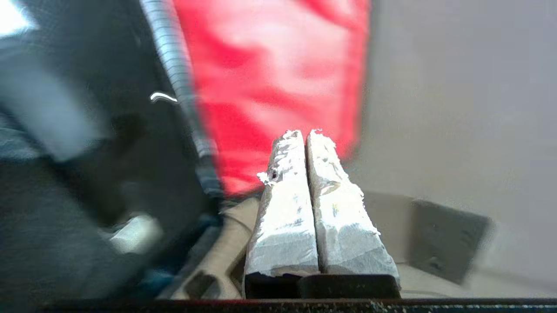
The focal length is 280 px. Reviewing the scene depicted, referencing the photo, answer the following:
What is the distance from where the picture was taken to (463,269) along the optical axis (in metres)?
0.43

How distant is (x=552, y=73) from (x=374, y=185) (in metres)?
0.25

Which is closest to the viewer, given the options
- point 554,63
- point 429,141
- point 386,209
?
point 554,63

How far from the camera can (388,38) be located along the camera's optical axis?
28.9 cm

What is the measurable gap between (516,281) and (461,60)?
332 mm

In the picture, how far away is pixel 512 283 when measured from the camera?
1.285 ft

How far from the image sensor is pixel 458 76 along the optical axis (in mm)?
272

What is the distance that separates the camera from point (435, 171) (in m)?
0.35

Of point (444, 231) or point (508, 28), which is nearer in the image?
point (508, 28)

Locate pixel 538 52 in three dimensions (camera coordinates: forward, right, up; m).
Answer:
(0.228, 0.216, 0.087)

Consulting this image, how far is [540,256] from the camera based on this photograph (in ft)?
1.12

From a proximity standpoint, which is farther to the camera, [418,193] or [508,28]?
[418,193]

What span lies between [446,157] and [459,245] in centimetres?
16.2

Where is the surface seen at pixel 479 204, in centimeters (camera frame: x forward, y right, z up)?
(34.6, 25.3, -5.9)

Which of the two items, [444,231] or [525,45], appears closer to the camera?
[525,45]

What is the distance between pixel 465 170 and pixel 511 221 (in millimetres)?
87

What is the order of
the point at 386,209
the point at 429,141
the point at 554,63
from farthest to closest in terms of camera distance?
the point at 386,209, the point at 429,141, the point at 554,63

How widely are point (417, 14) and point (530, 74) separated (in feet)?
0.36

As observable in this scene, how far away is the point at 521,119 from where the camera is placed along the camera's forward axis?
0.26 metres

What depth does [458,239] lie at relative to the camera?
400 millimetres

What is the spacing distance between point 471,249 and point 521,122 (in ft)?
0.71

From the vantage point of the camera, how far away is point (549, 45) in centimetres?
22.2

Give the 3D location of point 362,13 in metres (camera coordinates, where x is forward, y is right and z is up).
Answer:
(0.281, 0.086, 0.147)
